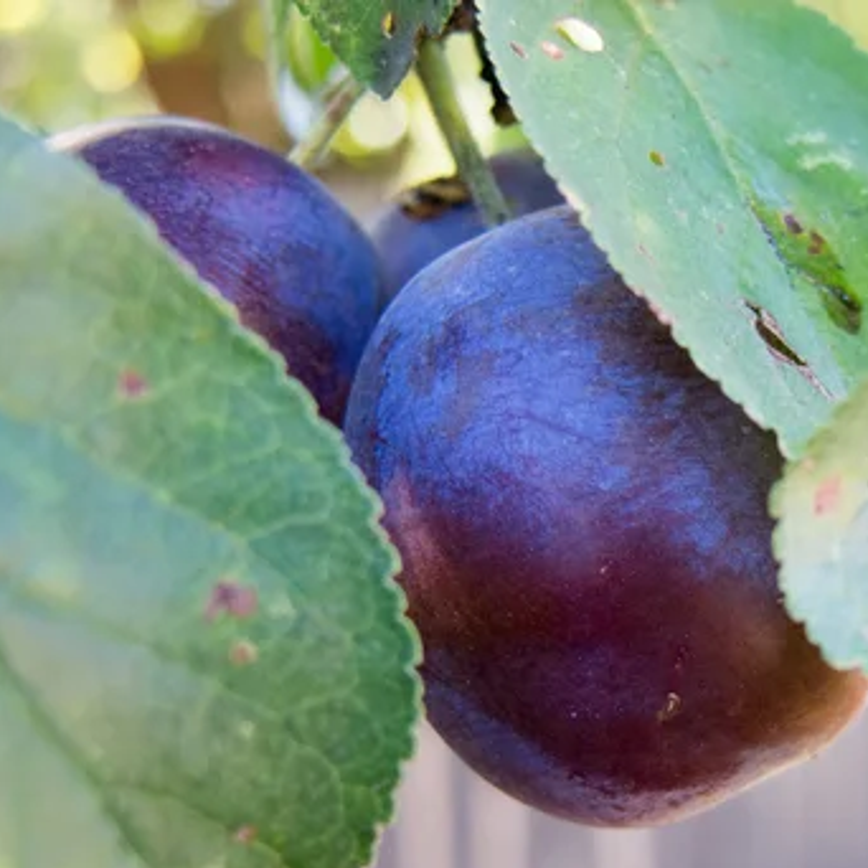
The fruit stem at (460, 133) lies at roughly 20 cm from the camera.
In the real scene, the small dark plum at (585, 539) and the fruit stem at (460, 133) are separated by 4 cm, point to point.
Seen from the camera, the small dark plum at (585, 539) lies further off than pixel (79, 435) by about 4 cm.
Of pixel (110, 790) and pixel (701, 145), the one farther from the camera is pixel (701, 145).
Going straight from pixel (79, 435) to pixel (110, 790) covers 2 cm.
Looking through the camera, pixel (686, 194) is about 16 cm away.
